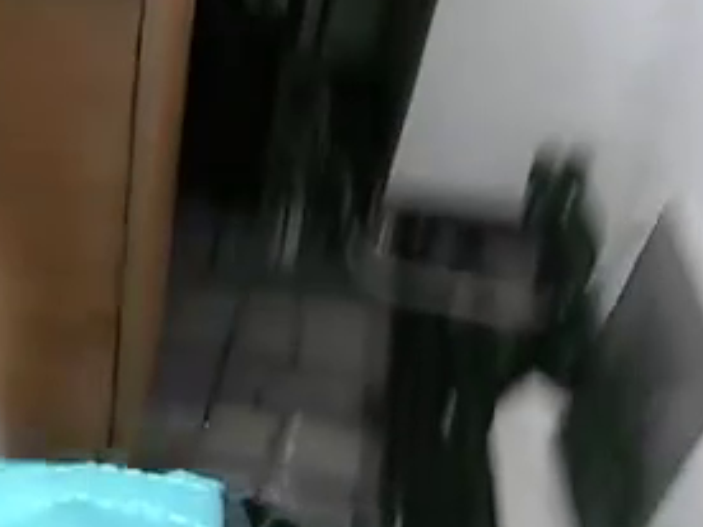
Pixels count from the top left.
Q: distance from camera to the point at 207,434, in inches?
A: 50.0 inches.
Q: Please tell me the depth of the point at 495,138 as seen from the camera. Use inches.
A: 57.1 inches.
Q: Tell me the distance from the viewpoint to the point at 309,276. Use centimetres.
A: 148.6 centimetres.
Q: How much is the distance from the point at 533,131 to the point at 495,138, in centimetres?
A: 4.6 centimetres.
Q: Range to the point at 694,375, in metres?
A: 1.067 metres.
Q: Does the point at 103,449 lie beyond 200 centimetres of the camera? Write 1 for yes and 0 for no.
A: 0
